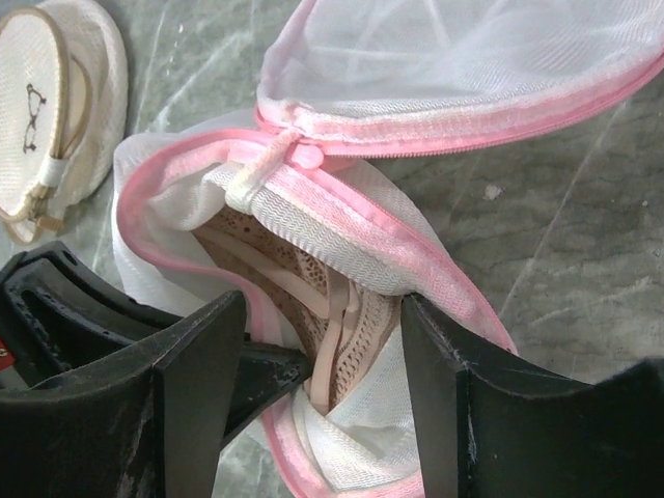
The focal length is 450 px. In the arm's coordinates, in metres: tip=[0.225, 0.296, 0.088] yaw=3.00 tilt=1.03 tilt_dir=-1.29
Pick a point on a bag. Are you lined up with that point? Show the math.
Bag: pixel (256, 210)
Spot straight below the gripper: (378, 296)
Offset right in the picture ≈ -0.013 m
Offset up in the picture ≈ 0.029 m
Picture right, in the arm's axes = (cos(yaw), sin(yaw)) = (cos(3.00), sin(3.00)) = (-0.990, 0.141)
Picture up, in the arm's axes = (-sin(yaw), cos(yaw)) = (-0.141, -0.990)
Move = offset right * picture right + offset up * picture up = -0.013 * (-0.990, 0.141) + 0.029 * (-0.141, -0.990) = (0.009, -0.031) m
Goal = tip + move = (0.225, 0.296) + (0.009, -0.031) = (0.234, 0.265) m
Length of the move = sqrt(0.009^2 + (-0.031)^2) = 0.032 m
Lined up (within 0.02 m)? 0.032 >= 0.02, so no
